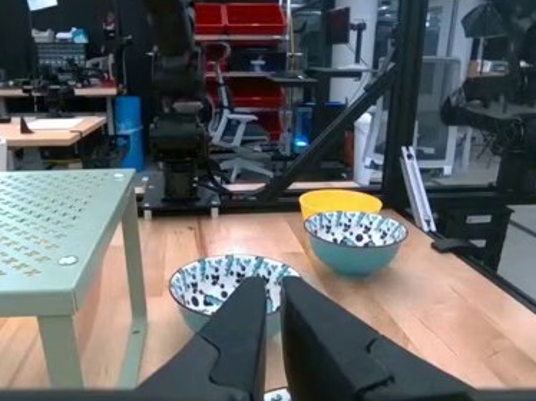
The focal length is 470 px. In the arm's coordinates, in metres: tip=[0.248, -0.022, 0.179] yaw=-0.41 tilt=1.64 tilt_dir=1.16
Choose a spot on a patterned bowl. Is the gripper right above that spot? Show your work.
Patterned bowl: pixel (338, 247)
Where the gripper would land: below the image
Gap right in the image ≈ 0.103 m
Gap up in the image ≈ 0.373 m
Image right, in the arm's axes = (cos(yaw), sin(yaw)) = (cos(-0.41), sin(-0.41)) = (0.917, -0.399)
Image up, in the arm's axes = (-sin(yaw), cos(yaw)) = (0.399, 0.917)
Move = gap right × image right + gap up × image up = 0.103 × (0.917, -0.399) + 0.373 × (0.399, 0.917) = (0.243, 0.301) m
New position = tip + move = (0.248, -0.022) + (0.243, 0.301) = (0.491, 0.279) m
Length of the move = √(0.243² + 0.301²) = 0.387 m
Lined up (within 0.02 m)? 0.387 ≥ 0.02, so no
